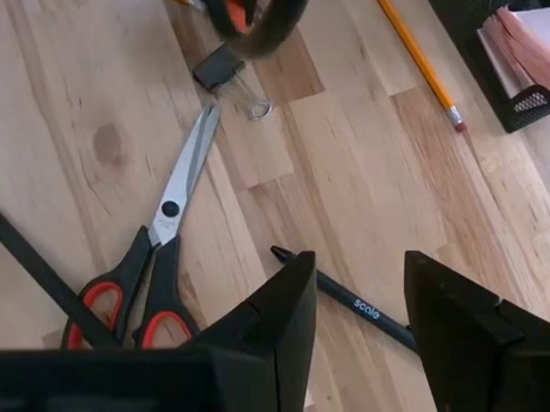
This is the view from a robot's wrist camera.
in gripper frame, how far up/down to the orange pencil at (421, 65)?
up 4.7 cm
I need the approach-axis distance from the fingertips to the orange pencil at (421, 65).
22.1 cm
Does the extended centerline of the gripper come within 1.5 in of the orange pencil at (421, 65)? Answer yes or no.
no
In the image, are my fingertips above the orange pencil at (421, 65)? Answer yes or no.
no
